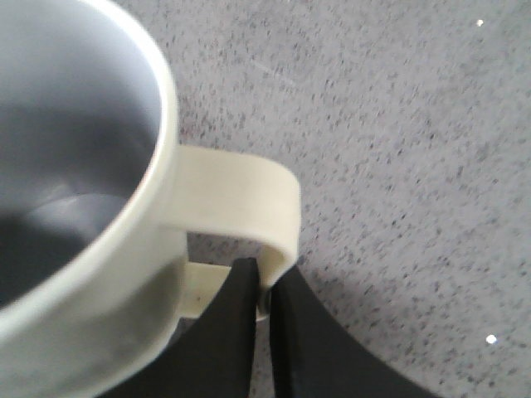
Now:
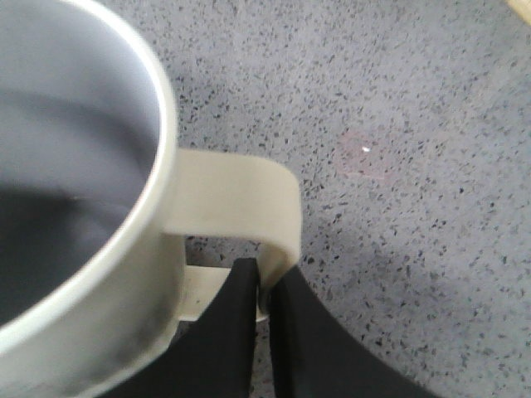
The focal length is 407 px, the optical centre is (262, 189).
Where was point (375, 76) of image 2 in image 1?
out of view
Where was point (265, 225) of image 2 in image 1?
moved
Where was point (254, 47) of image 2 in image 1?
out of view
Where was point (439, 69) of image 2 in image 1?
out of view
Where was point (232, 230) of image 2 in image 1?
moved
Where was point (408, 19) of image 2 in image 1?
out of view
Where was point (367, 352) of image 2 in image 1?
on the gripper
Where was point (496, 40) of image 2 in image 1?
out of view
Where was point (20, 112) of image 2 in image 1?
out of view
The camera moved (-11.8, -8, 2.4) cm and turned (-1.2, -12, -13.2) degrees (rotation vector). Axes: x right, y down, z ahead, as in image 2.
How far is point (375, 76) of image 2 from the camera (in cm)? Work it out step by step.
In image 1: out of view, so can't triangulate
Depth ~ 21.8 cm
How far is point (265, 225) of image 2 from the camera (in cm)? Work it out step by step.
In image 1: it moved, so can't triangulate
Depth ~ 8.6 cm
